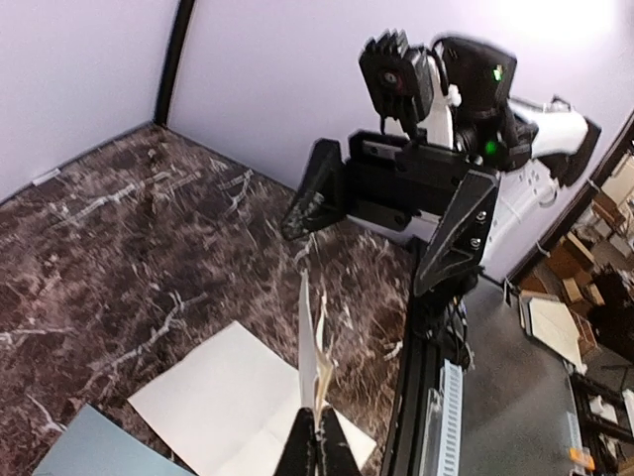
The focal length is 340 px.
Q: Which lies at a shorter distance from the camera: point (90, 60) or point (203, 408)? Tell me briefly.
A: Point (203, 408), it seems.
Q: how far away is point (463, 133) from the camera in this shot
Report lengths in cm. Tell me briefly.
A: Point (463, 133) sits about 25.4 cm away.
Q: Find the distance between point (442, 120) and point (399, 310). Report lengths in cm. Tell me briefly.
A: Approximately 43.0 cm.
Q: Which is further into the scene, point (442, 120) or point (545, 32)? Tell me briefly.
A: Point (545, 32) sits farther back.
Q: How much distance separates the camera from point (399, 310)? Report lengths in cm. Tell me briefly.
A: I'd estimate 58.9 cm.
